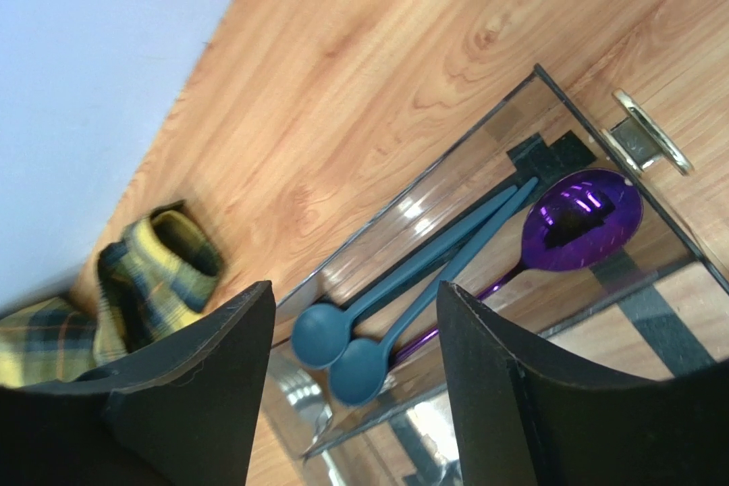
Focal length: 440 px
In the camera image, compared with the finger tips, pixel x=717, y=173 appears higher.
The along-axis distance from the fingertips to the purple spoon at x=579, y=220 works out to 1.7 inches.
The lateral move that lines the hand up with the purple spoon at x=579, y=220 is 3.8 inches right.
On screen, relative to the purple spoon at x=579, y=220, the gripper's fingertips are lower.
